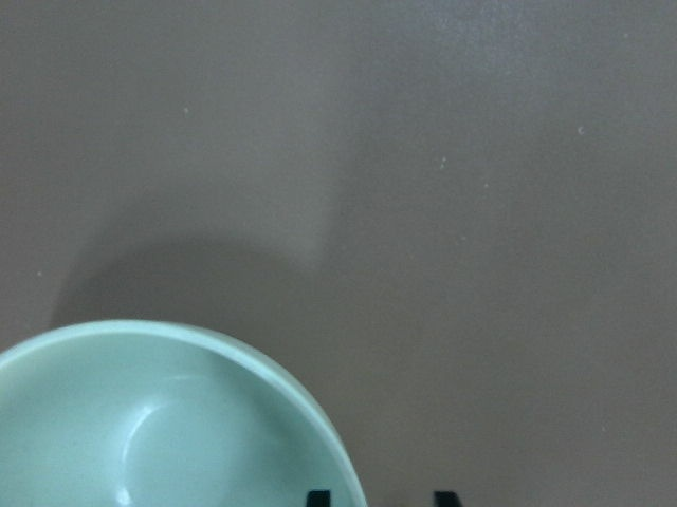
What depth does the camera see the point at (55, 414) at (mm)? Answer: About 159 millimetres
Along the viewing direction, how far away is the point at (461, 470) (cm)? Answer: About 18.3 centimetres
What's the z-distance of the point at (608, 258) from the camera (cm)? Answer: About 17.8 centimetres
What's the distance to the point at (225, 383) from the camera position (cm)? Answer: About 17.5 centimetres
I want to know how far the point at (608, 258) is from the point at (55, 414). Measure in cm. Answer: About 19.8 centimetres
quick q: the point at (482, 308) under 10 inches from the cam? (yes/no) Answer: Yes
